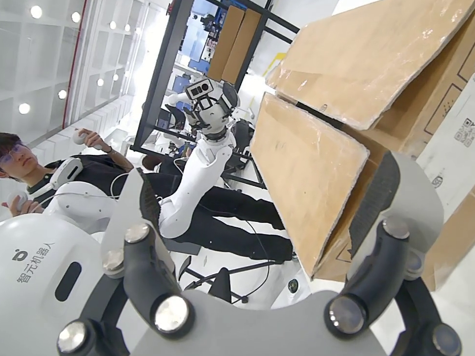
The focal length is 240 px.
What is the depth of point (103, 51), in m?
4.863
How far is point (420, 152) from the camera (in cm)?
16.8
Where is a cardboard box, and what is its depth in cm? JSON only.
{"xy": [444, 75], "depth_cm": 14.9}
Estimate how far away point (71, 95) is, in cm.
454.1
